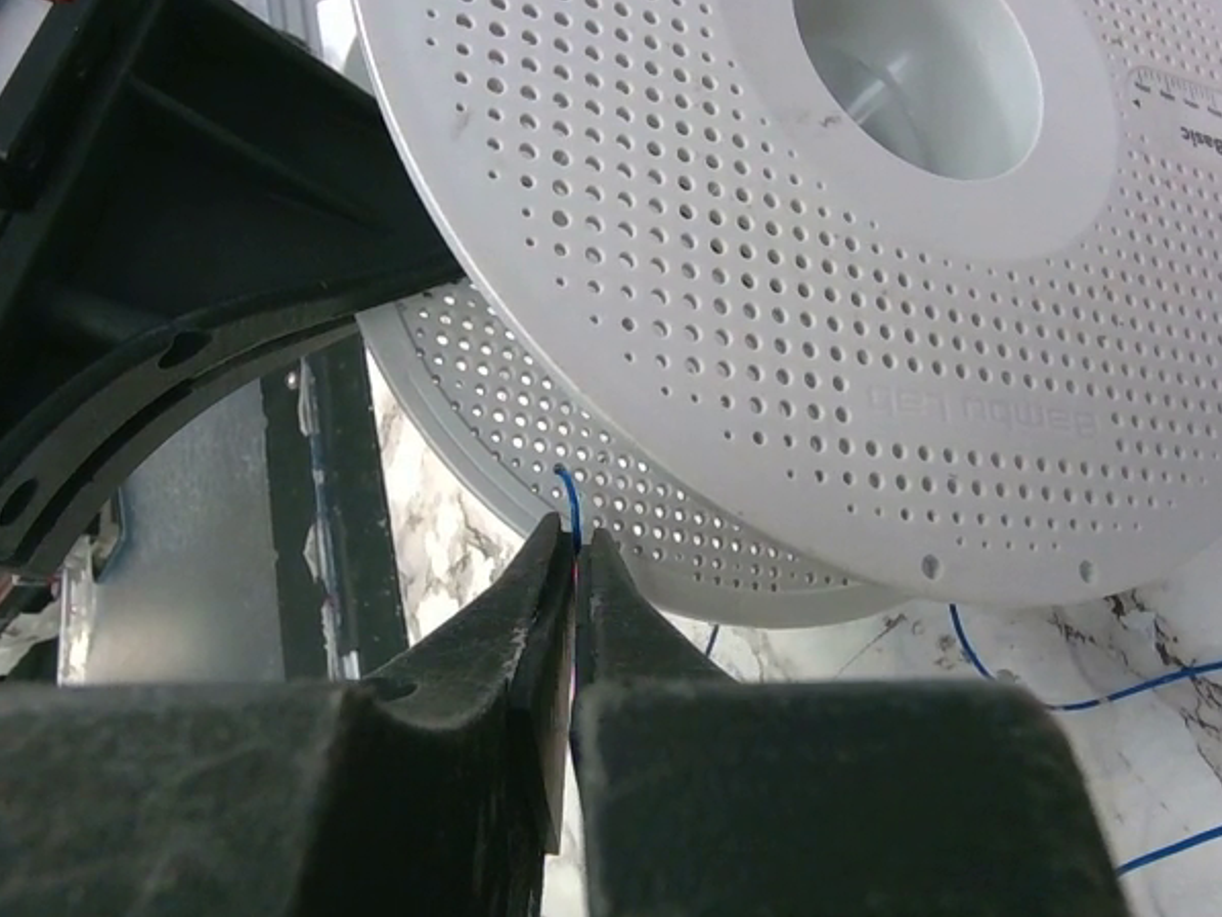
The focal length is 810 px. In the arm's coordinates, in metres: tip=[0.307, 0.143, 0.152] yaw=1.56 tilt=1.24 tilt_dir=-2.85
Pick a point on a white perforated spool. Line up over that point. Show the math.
White perforated spool: at (975, 391)
Spot straight below the gripper: (670, 560)
Offset right in the image ≈ 0.068 m
Offset up in the image ≈ 0.019 m
Image right, in the arm's axes = (cos(yaw), sin(yaw)) = (cos(1.56), sin(1.56)) = (0.011, 1.000)
Image up, in the arm's axes = (-sin(yaw), cos(yaw)) = (-1.000, 0.011)
Move = offset right * image right + offset up * image up = 0.068 * (0.011, 1.000) + 0.019 * (-1.000, 0.011) = (-0.018, 0.068) m
New position = tip + move = (0.307, 0.143) + (-0.018, 0.068) = (0.289, 0.211) m
Length of the move = sqrt((-0.018)^2 + 0.068^2) = 0.070 m
Lined up to begin with (within 0.02 m)? 0.070 >= 0.02, so no
